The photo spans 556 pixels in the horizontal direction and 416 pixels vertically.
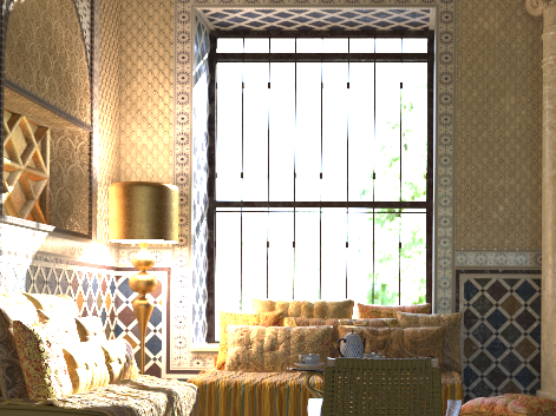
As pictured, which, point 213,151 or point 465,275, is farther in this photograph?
point 213,151

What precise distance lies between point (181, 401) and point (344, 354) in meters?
1.71

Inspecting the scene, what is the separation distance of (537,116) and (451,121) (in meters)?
0.99

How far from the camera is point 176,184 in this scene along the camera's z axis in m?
12.4

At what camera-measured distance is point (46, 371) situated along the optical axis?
782 centimetres

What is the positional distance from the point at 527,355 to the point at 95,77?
5678mm

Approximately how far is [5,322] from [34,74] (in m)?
2.79

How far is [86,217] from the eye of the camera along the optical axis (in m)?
11.3

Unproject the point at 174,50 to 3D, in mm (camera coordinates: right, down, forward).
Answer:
(-1187, -1821, 12540)

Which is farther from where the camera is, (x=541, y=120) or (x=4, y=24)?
(x=541, y=120)

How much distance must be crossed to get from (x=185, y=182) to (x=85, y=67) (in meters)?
1.83

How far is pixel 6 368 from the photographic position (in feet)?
25.8

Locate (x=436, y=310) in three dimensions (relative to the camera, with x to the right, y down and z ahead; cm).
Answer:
(181, 117, 1184)

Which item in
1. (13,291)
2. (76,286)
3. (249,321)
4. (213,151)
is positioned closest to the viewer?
(13,291)

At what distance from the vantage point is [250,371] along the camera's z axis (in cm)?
1133

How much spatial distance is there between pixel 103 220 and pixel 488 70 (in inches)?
184

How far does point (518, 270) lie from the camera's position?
1176 centimetres

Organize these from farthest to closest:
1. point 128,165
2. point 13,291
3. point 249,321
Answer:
point 128,165 → point 249,321 → point 13,291

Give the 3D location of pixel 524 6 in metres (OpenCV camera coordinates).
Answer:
(2.84, -2.32, 12.06)

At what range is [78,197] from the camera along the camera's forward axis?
11.2m

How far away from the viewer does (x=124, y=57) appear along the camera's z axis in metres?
12.6

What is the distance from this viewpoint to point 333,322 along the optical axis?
11516 mm

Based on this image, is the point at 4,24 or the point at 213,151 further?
the point at 213,151
